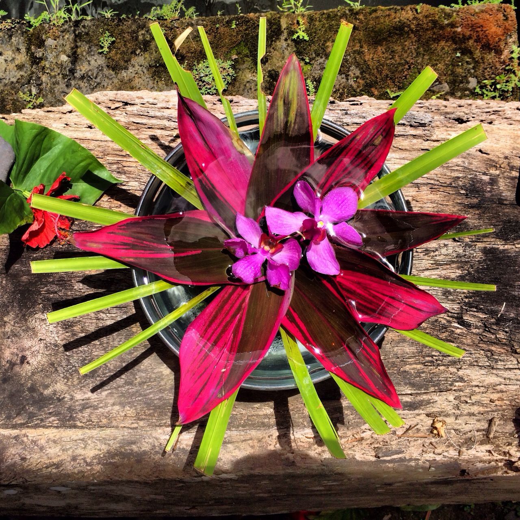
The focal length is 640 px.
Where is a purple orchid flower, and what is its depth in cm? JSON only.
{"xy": [319, 224], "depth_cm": 38.3}
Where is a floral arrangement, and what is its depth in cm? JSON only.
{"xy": [272, 246], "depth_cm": 38.8}
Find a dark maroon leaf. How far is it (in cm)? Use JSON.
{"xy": [281, 141], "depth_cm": 39.9}
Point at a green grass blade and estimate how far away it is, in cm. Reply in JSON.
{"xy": [147, 332], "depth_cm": 42.0}
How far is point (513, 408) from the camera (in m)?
0.535
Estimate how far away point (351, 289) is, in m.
0.406
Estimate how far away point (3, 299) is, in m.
0.538
